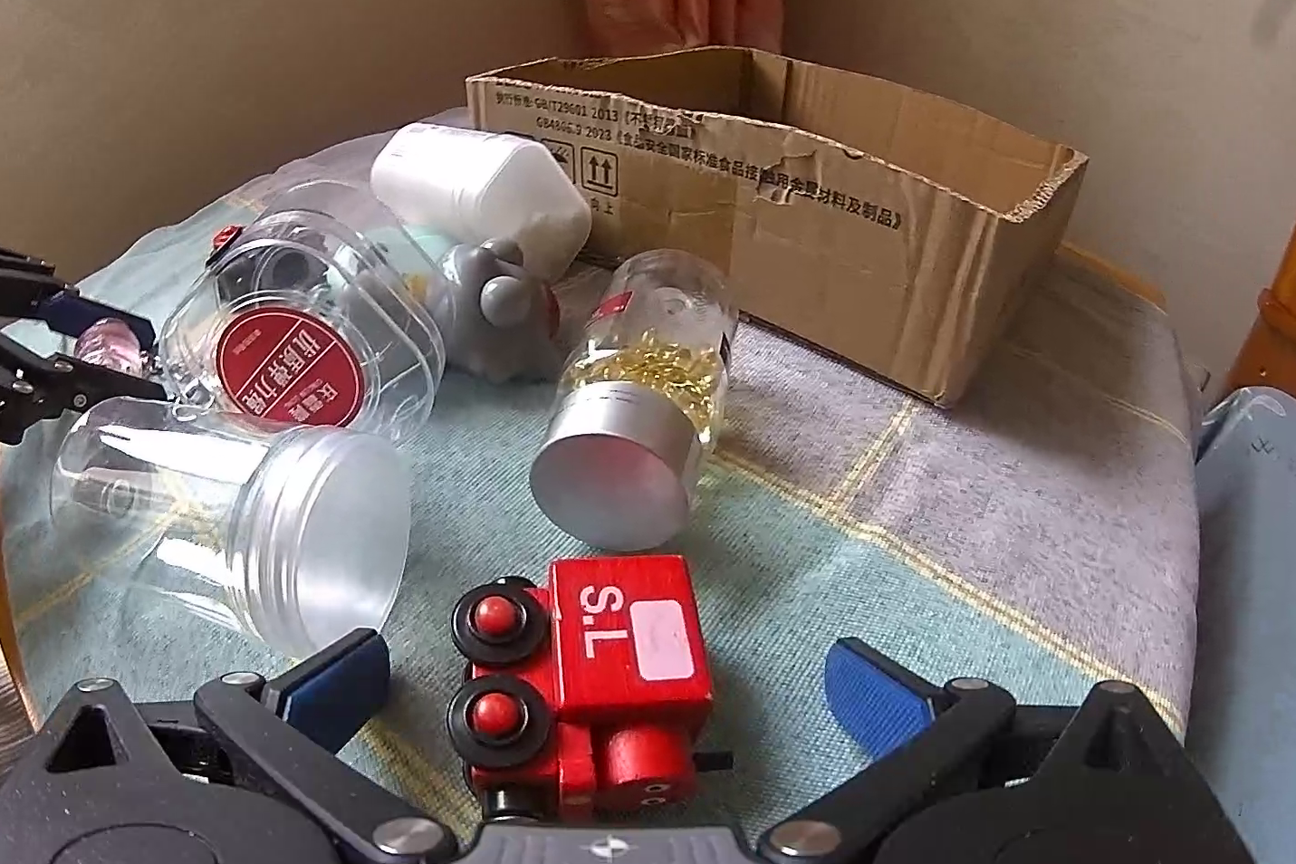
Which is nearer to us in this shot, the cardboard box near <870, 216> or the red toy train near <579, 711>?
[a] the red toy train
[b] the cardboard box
a

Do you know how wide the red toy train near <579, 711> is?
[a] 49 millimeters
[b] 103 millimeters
a

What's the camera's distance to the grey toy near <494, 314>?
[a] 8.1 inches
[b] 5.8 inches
a

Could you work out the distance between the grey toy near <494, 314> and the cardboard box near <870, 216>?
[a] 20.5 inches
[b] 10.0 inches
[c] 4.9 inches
c

